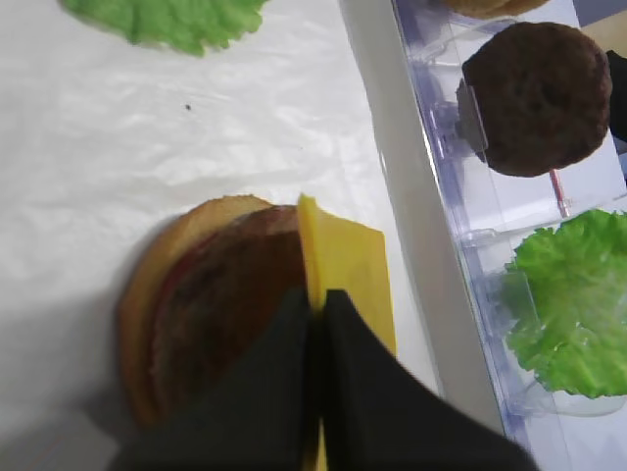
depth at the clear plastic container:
0.316 meters
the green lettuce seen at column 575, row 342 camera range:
0.294 meters
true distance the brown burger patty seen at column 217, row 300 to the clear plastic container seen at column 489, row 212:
0.232 meters
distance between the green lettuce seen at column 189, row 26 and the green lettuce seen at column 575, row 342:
0.277 meters
